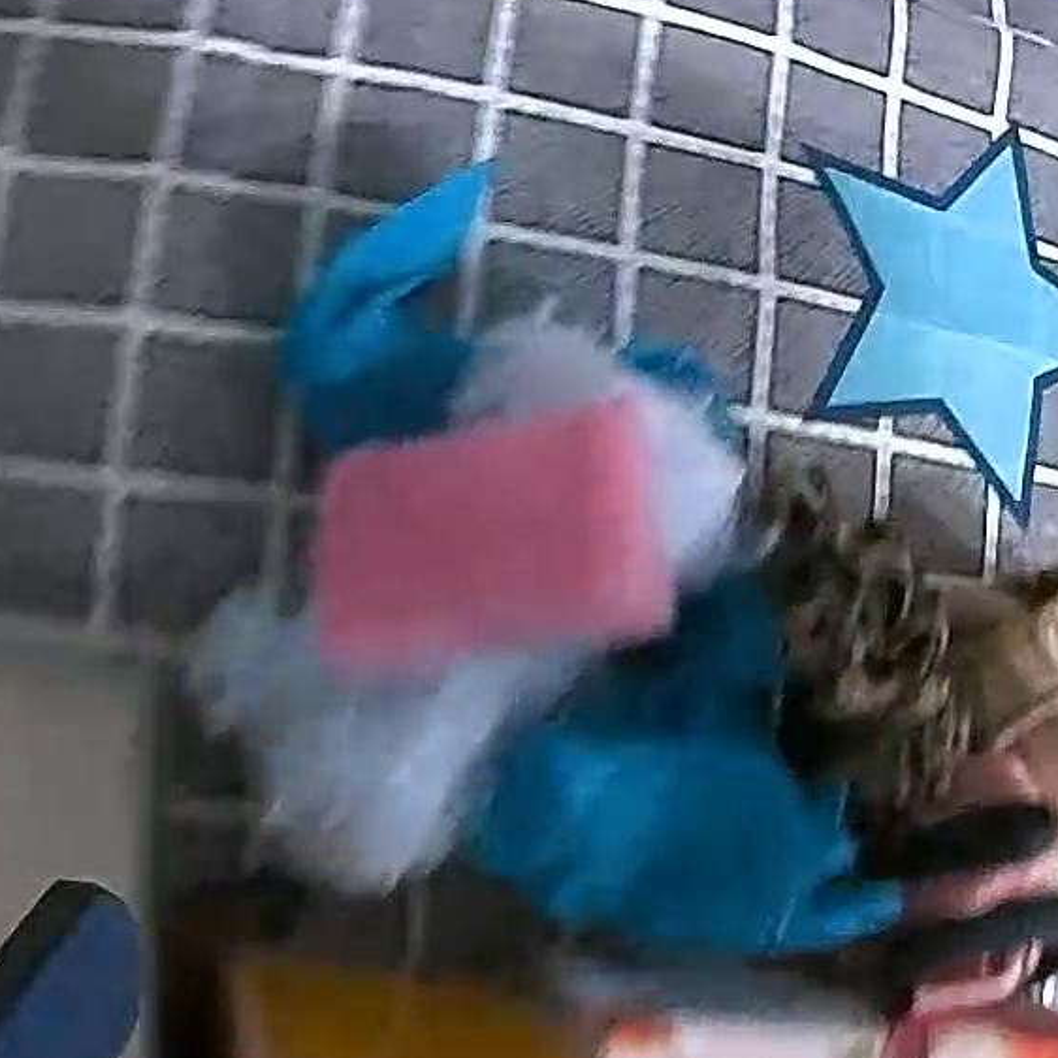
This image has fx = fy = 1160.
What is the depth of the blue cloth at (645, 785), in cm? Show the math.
True size ≈ 6.8 cm
Endpoints: (596, 674), (720, 955)
Size in the image = √((720 − 596)² + (955 − 674)²) = 307 px
Distance from the camera = focal length × true size ÷ size in the image = 1160 × 6.8 ÷ 307 = 25.7 cm
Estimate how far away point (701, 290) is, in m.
0.319
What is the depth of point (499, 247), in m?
0.299
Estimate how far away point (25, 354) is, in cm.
25.4
